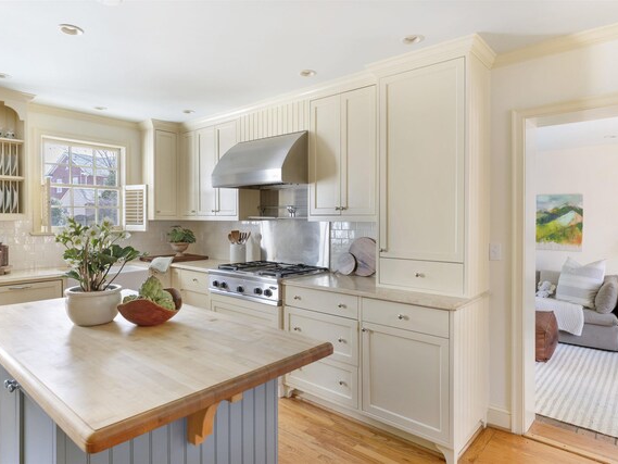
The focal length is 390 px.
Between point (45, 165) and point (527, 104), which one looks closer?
point (527, 104)

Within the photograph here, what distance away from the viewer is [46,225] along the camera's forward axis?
12.5ft

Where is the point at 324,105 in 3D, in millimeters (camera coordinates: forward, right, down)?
(3182, 126, -1030)

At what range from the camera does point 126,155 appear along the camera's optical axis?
14.6 ft

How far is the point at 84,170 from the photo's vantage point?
4.26 metres

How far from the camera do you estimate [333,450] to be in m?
2.40

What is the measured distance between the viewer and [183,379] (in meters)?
1.16

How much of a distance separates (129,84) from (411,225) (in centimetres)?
250

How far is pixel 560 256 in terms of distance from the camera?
555 cm

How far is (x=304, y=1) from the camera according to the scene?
1.95m

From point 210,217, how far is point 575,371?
12.9ft

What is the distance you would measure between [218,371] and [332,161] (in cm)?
221

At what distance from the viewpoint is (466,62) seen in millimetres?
2287

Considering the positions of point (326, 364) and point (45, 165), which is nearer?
point (326, 364)

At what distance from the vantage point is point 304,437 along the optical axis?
8.35 feet

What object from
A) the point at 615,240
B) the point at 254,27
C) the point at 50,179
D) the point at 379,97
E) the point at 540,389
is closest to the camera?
the point at 254,27

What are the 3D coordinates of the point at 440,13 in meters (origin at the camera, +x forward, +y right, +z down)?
(2.02, 0.69, -1.14)

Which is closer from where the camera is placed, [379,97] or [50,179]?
[379,97]

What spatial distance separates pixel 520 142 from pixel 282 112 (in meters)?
1.97

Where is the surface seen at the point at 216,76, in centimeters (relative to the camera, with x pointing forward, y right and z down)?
(302, -71, -120)

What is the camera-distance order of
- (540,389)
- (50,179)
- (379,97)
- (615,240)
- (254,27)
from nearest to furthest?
(254,27)
(379,97)
(540,389)
(50,179)
(615,240)

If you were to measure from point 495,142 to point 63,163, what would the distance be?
409cm

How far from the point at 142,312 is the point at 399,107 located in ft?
6.47
